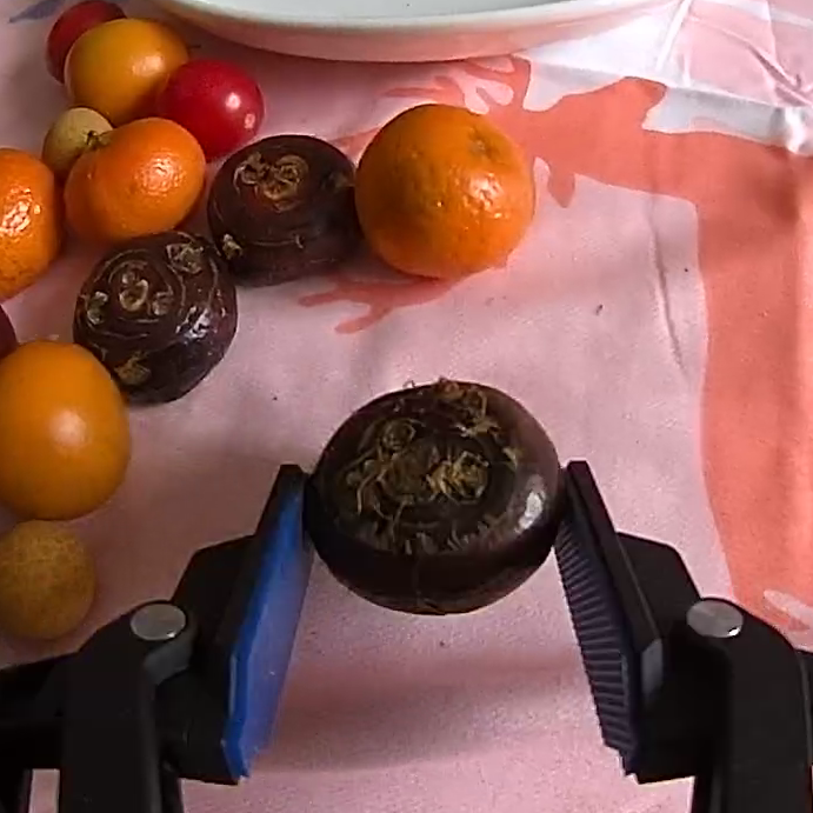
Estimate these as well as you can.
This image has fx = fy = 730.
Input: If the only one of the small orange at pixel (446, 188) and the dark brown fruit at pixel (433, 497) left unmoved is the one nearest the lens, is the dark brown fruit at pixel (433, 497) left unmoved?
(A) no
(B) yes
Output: B
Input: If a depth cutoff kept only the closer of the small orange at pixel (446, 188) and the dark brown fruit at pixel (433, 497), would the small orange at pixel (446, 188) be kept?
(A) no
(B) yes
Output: A
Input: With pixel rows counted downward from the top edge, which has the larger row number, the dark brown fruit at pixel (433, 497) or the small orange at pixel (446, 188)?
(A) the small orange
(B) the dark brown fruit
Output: B
